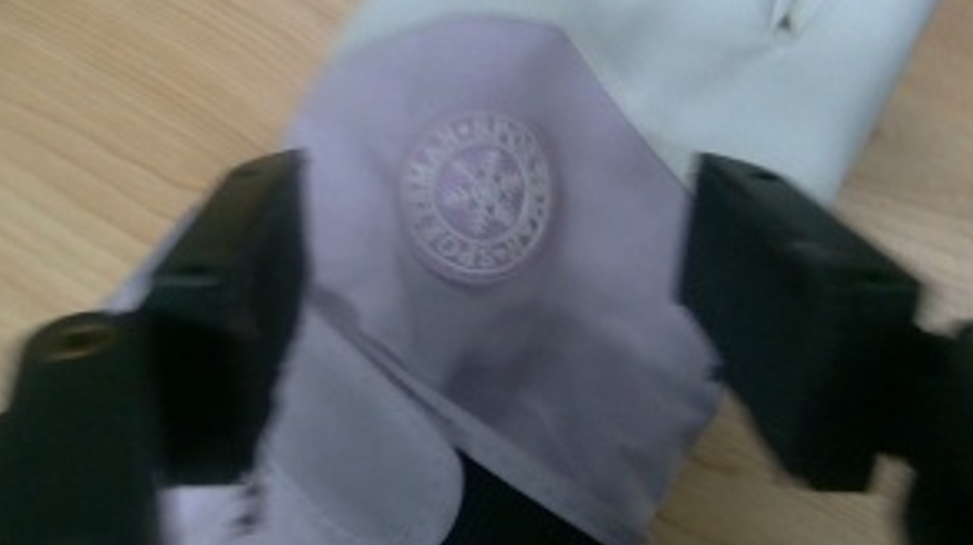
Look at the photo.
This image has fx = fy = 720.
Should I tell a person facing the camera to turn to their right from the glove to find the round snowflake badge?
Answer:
Yes.
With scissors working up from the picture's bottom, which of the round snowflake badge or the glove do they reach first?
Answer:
The round snowflake badge.
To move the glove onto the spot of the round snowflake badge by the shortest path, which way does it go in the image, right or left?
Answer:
Left.
